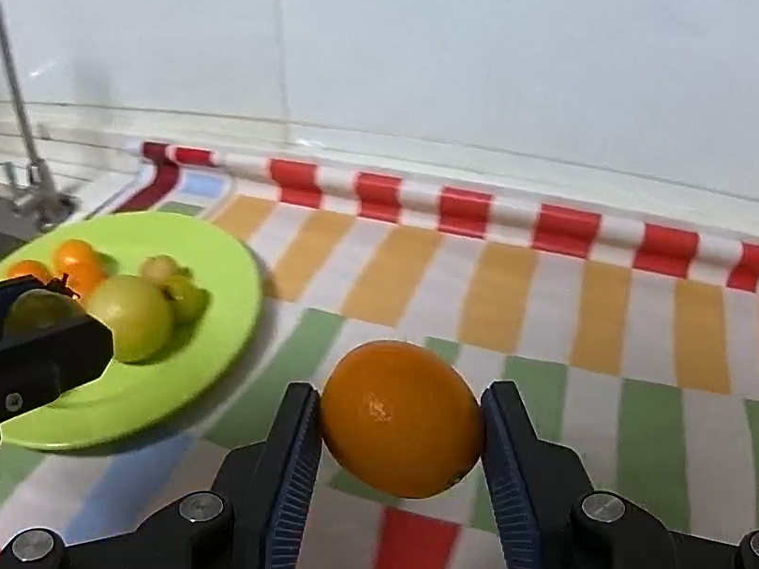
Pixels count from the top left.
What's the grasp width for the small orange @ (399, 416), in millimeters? 34 mm
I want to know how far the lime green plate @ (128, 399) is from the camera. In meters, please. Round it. 0.28 m
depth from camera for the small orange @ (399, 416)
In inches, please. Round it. 4 in
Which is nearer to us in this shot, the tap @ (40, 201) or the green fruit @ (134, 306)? the green fruit
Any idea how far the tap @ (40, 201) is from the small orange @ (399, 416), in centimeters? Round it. 48 cm
